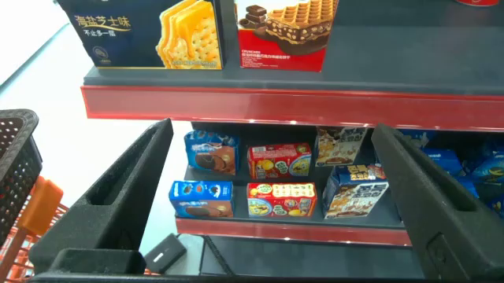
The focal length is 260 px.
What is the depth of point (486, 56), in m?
0.317
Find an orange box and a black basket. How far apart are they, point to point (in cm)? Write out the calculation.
Orange box: pixel (277, 199), depth ≈ 53.4 cm
Black basket: pixel (20, 156), depth ≈ 31.7 cm
Gap across the image ≈ 35.6 cm
Depth gap = 53.4 − 31.7 = 21.7 cm
Distance = √(gap across the image² + depth gap²) = √(35.6² + 21.7²) = 41.7 cm
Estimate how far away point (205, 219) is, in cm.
58.1
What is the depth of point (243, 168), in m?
0.646
